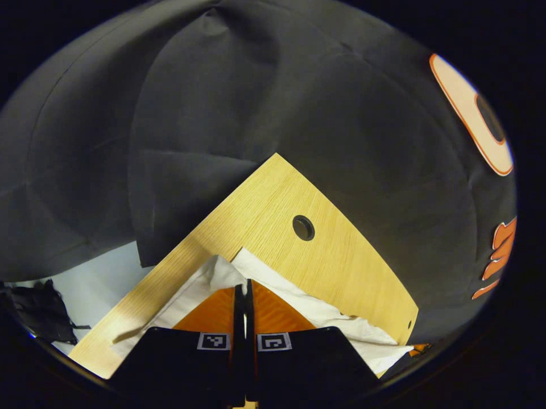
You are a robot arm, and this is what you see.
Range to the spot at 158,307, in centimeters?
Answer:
~14.3 centimeters
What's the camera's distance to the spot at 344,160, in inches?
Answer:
~13.1 inches
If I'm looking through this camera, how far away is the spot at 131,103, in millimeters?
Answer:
~197 millimeters
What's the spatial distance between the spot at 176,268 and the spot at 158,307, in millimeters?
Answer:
~60 millimeters
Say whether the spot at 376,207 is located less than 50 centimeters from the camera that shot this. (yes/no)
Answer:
yes
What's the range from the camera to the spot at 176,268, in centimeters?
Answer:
~18.3 centimeters
